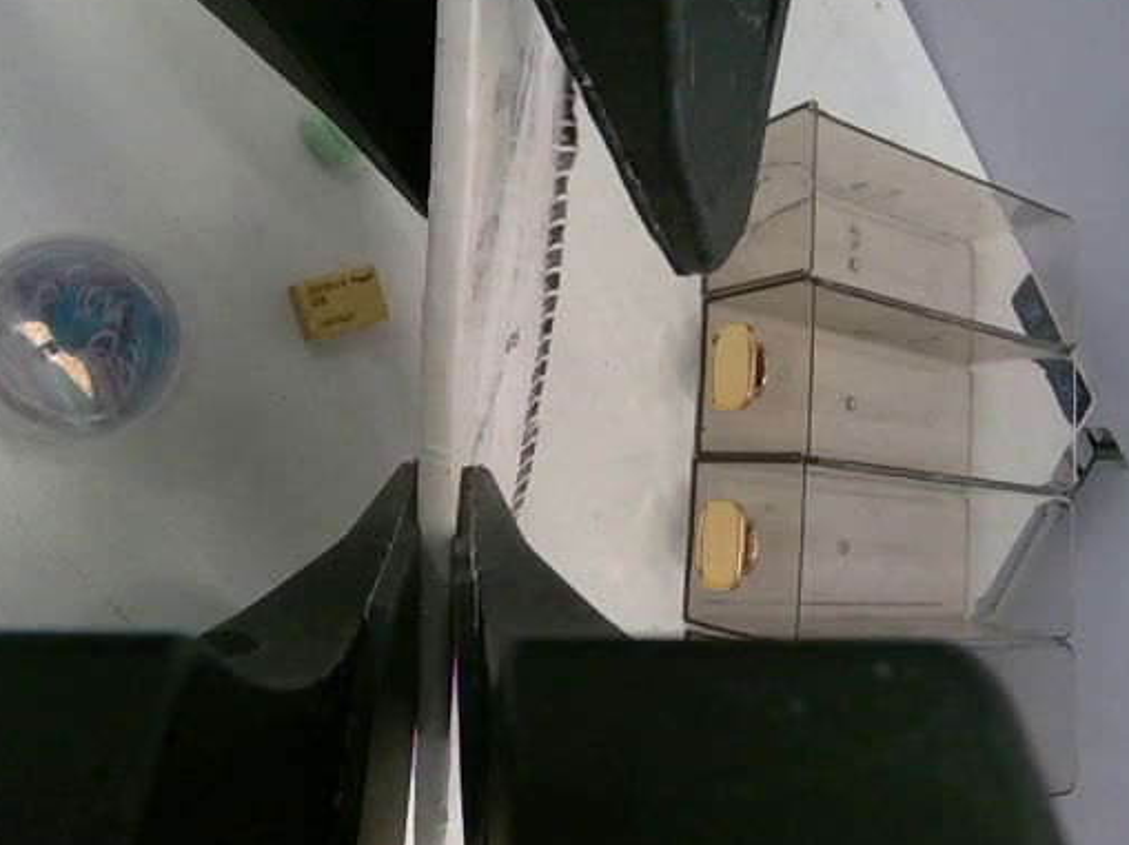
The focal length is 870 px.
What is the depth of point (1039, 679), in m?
0.457
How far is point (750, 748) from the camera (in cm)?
3.1
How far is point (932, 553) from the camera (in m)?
0.502
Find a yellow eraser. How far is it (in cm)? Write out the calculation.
Location: (340, 302)
Edge pixels: (295, 314), (383, 292)
Span in the image = sqrt((383 - 295)**2 + (314 - 292)**2) = 91 px
Real span ~ 3.5 cm
Depth = focal length * real span / span in the image = 870 * 3.5 / 91 = 33.5 cm
